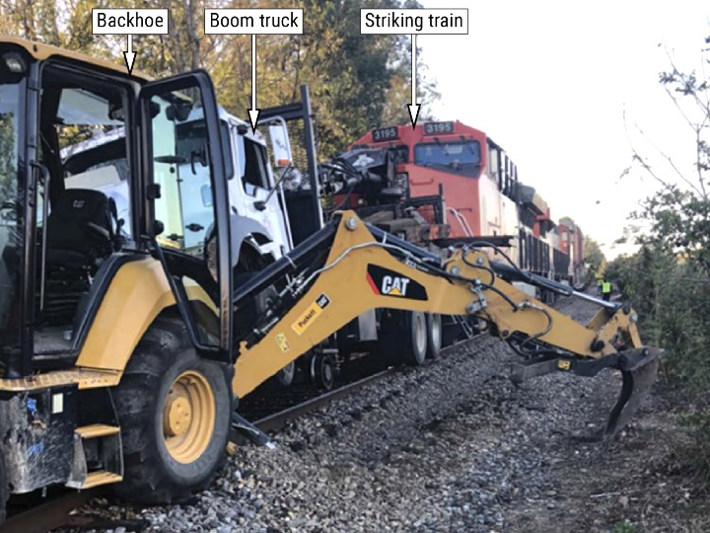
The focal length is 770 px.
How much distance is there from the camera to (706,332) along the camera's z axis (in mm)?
5779

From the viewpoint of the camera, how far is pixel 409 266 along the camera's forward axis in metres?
6.49

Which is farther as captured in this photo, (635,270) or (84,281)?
(635,270)

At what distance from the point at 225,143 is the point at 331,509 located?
3812 millimetres

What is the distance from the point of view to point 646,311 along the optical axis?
14472 mm

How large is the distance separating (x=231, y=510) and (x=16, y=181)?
7.82 ft

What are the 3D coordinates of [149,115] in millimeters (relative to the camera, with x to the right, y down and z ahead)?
(-1310, -959, 4892)

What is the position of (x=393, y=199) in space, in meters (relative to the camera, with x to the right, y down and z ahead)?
(0.65, -1.12, 12.88)

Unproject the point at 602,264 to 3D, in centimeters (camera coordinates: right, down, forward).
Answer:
(1331, -13, 4140)

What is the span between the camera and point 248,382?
5.90 m

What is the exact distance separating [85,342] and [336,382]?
6.47m

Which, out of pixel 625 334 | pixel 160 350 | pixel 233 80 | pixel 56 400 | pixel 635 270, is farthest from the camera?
pixel 233 80

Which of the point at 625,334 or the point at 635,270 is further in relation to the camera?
the point at 635,270

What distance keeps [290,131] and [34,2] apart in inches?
236

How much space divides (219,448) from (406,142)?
10.5 metres

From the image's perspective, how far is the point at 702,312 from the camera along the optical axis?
5.92 metres

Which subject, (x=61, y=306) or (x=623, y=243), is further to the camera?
(x=623, y=243)

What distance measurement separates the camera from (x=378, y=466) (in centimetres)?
643

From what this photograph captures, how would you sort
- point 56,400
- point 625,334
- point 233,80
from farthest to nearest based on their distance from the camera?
point 233,80, point 625,334, point 56,400

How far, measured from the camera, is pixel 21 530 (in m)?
4.23

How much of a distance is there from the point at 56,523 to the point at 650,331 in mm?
9155

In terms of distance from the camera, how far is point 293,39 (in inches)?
750

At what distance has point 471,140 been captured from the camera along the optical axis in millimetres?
14864
